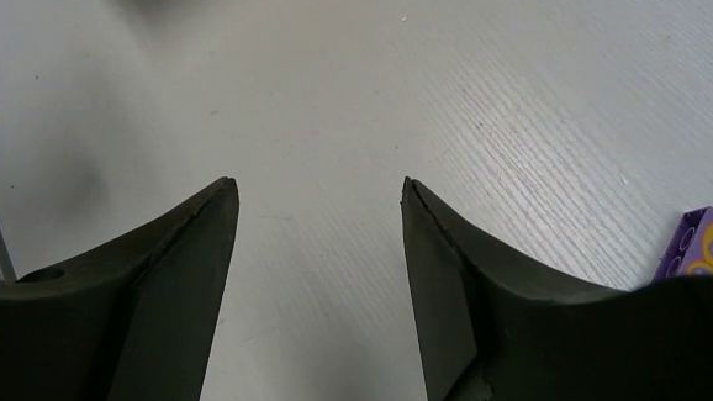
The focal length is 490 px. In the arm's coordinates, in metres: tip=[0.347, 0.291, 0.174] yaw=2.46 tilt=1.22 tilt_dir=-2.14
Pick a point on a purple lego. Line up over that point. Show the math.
Purple lego: pixel (702, 243)
Spot straight below the gripper: (402, 242)
Offset right in the picture ≈ 0.145 m
Offset up in the picture ≈ -0.007 m
Picture right, in the arm's axes = (cos(yaw), sin(yaw)) = (cos(2.46), sin(2.46)) = (-0.777, 0.630)
Picture up, in the arm's axes = (-sin(yaw), cos(yaw)) = (-0.630, -0.777)
Move = offset right · picture right + offset up · picture up = 0.145 · (-0.777, 0.630) + (-0.007) · (-0.630, -0.777) = (-0.108, 0.097) m
New position = tip + move = (0.347, 0.291) + (-0.108, 0.097) = (0.239, 0.388) m
Distance to move = √((-0.108)² + 0.097²) = 0.145 m
Lined up before moving (within 0.02 m)? 0.145 ≥ 0.02, so no
